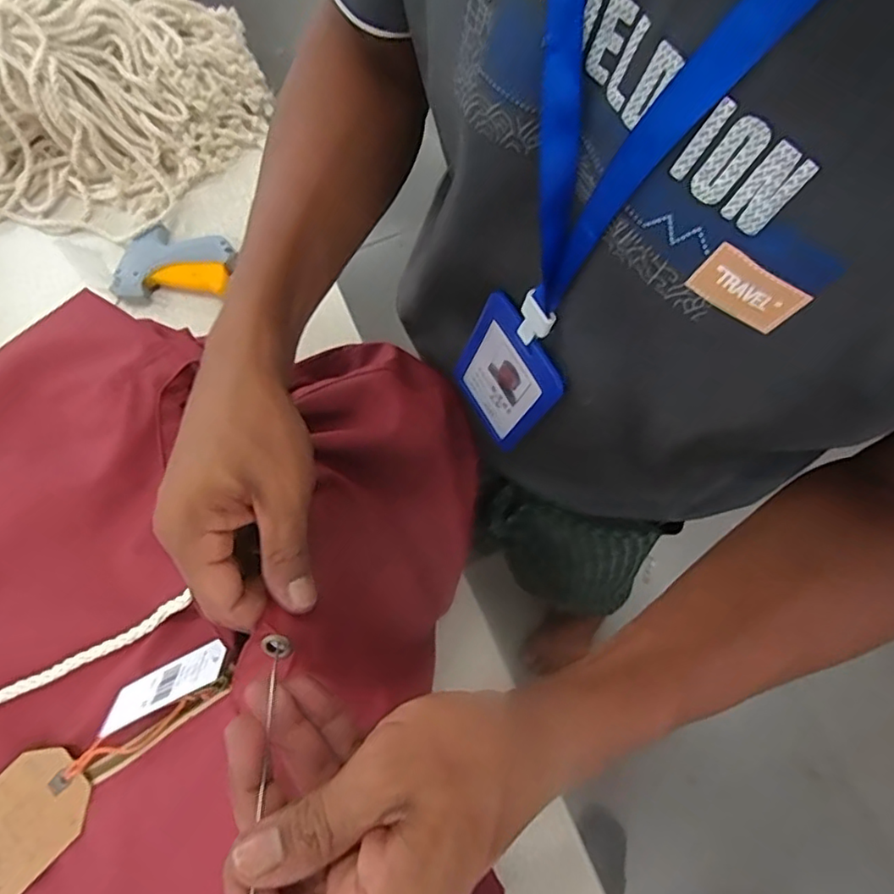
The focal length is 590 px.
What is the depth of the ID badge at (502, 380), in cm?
34.7
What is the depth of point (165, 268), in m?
0.629
